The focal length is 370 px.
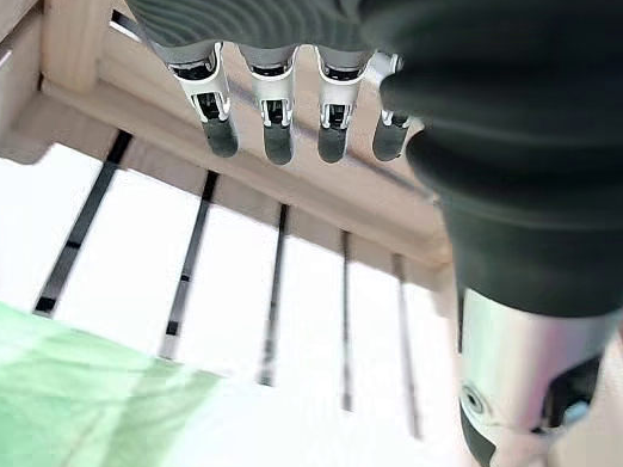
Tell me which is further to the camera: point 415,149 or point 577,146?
point 415,149

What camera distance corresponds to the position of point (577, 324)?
0.062 m

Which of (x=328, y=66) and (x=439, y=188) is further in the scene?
(x=328, y=66)

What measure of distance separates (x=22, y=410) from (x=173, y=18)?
22.4cm

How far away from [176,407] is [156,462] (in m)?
0.032

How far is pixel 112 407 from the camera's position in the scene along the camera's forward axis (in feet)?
0.728

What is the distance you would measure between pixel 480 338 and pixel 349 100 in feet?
0.392

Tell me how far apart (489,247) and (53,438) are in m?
0.244

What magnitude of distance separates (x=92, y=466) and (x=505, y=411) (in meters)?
0.223

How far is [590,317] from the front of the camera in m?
0.061

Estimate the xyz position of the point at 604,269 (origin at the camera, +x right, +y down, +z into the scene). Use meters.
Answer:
(0.043, 0.005, 0.056)

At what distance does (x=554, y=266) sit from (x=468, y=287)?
1.6 centimetres

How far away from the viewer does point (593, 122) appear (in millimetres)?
45

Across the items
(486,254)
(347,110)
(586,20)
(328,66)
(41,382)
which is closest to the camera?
(586,20)

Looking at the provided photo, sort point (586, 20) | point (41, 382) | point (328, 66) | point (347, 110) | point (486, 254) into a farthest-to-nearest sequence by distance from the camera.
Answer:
point (41, 382) > point (347, 110) > point (328, 66) > point (486, 254) > point (586, 20)

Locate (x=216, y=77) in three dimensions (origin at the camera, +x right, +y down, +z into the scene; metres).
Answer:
(-0.032, -0.053, 0.130)

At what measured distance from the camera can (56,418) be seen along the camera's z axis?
205 mm

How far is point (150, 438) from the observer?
22.4 cm

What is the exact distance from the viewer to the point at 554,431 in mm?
77

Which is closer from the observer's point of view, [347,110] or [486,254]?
[486,254]

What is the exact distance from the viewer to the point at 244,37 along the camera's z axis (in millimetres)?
84

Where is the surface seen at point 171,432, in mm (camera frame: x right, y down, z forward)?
(-89, 126, 232)

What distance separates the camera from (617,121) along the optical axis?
4.5cm
